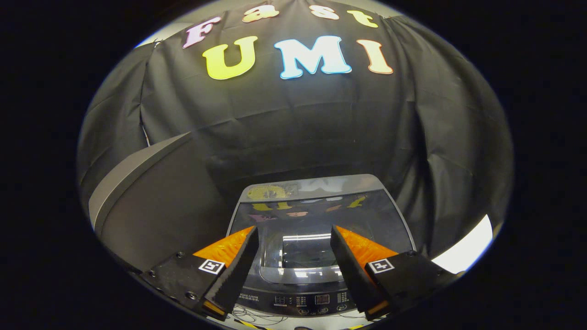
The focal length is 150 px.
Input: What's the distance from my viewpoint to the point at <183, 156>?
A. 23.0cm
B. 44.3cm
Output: A
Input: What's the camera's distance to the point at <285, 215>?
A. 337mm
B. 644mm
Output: A
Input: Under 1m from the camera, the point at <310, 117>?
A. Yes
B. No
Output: A
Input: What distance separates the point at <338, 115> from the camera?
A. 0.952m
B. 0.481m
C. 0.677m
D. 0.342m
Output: C
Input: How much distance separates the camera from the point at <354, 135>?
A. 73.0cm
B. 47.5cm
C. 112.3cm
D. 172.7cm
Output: A
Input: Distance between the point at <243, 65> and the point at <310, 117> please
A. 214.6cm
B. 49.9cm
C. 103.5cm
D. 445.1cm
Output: B
